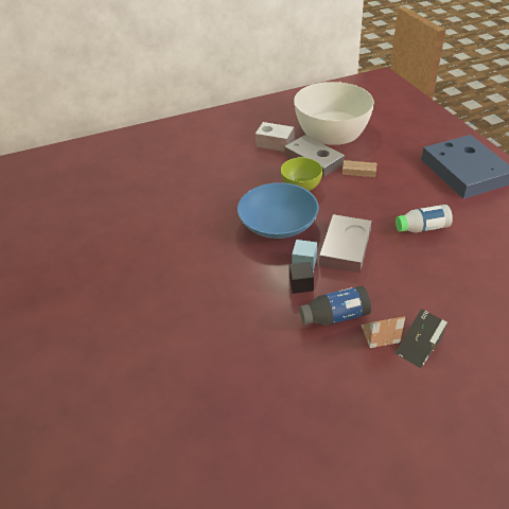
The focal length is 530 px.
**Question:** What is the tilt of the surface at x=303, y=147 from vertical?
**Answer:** 89 degrees.

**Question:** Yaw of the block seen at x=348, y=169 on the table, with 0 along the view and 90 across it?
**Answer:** 75 degrees.

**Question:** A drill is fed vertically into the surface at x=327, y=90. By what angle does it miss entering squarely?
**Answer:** 80 degrees.

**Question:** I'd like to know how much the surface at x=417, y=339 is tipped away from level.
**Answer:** 31 degrees.

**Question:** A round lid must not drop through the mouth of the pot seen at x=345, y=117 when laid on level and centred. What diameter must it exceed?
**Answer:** 19cm.

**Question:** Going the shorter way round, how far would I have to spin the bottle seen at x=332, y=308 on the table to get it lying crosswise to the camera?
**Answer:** 14 degrees.

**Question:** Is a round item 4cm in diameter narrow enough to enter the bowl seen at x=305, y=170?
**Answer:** Yep.

